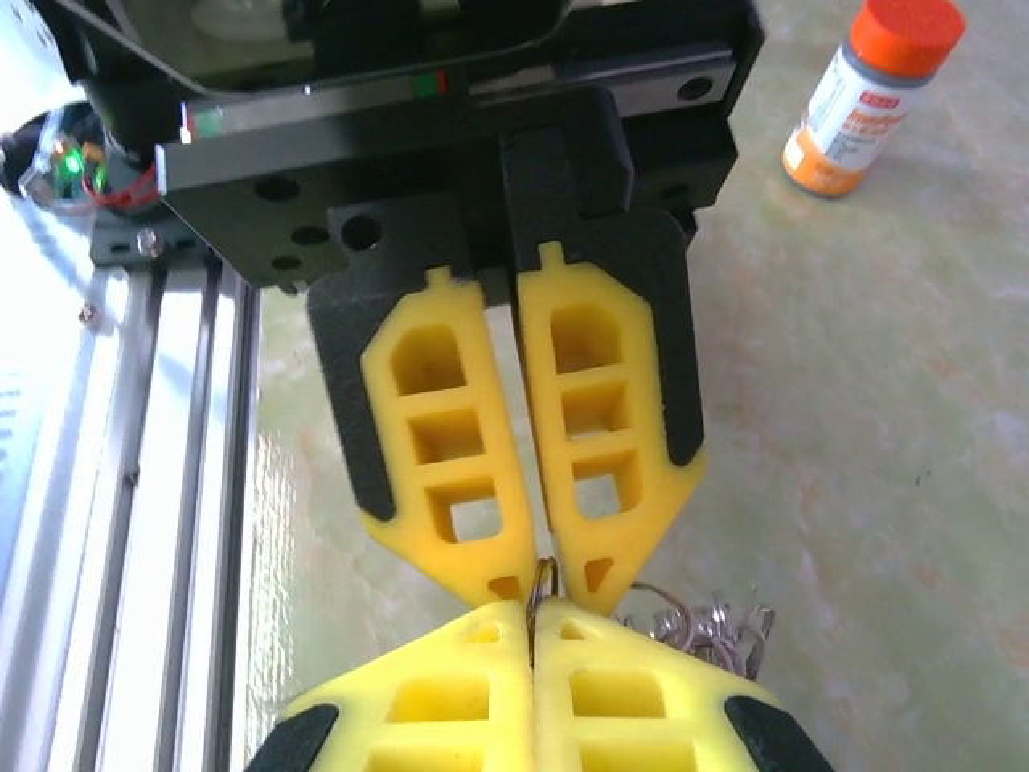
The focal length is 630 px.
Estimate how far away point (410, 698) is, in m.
0.072
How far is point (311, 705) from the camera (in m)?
0.064
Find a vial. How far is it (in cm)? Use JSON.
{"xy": [897, 44], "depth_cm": 31.4}
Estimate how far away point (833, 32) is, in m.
0.493
